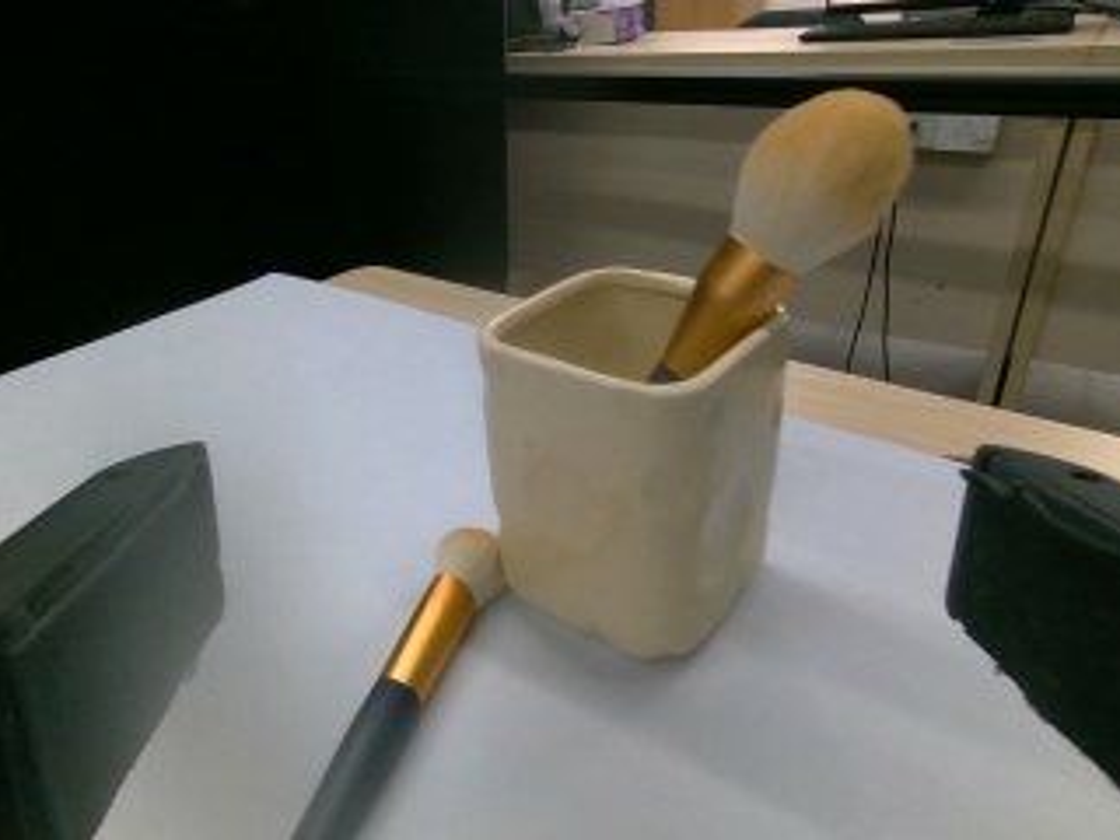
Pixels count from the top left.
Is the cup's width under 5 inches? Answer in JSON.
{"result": true}
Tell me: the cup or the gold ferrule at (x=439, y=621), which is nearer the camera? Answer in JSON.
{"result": "cup"}
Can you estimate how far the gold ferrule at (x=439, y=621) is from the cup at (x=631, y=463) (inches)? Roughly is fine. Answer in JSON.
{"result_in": 4}
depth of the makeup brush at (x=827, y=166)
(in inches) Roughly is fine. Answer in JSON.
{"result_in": 8}
